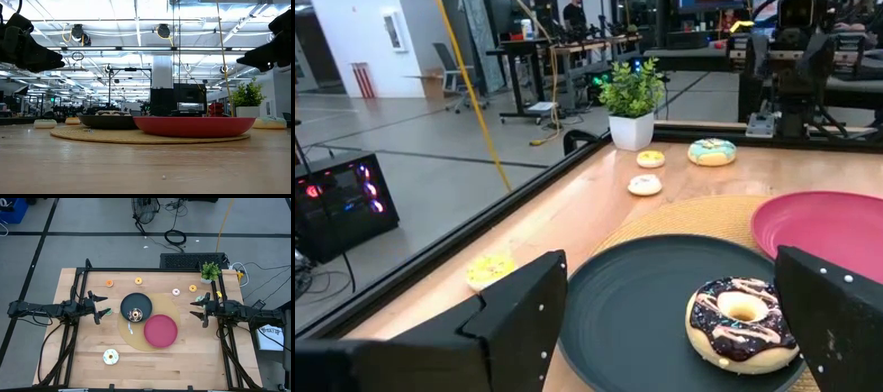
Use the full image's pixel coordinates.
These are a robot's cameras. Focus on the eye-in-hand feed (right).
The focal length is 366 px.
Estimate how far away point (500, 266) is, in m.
0.367
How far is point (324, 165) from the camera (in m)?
2.097
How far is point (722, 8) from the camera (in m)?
1.233
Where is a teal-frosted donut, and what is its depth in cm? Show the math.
Location: (711, 152)
Opposite edges: (687, 152), (736, 152)
Span in the image = 736 - 687 = 49 px
Real span ≈ 8.2 cm
Distance = focal length × real span / span in the image = 366 × 8.2 / 49 = 61.2 cm
